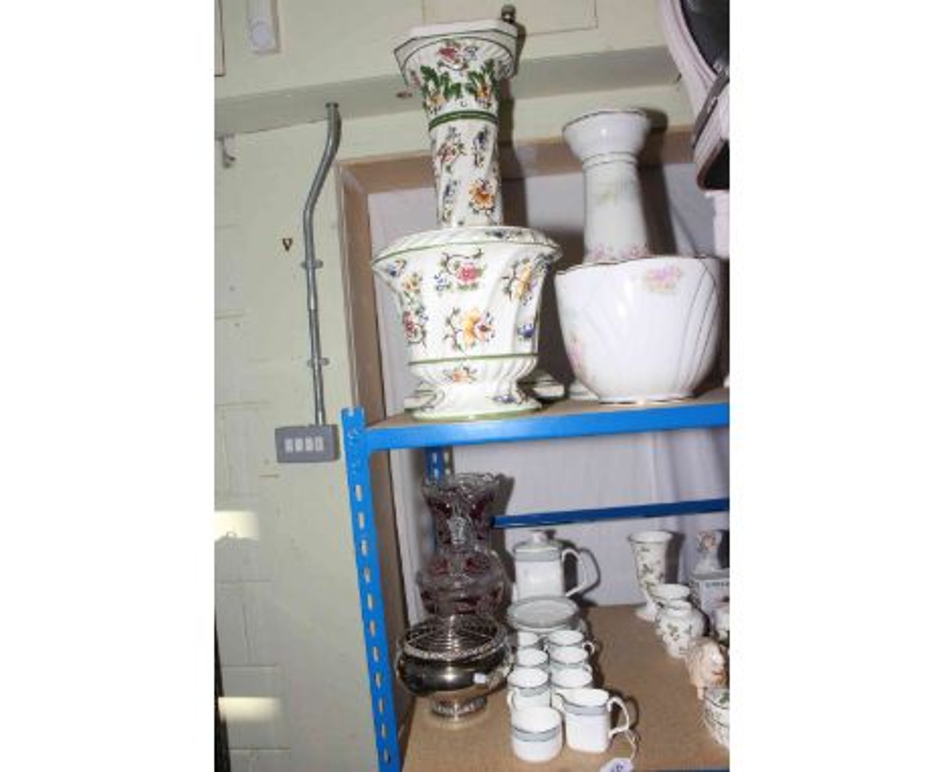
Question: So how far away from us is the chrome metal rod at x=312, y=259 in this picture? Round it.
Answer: 1.4 m

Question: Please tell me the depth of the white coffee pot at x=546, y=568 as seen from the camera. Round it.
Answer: 1.3 m

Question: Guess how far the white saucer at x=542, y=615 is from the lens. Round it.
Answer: 1.2 m

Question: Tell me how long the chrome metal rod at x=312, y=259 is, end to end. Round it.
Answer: 0.7 m

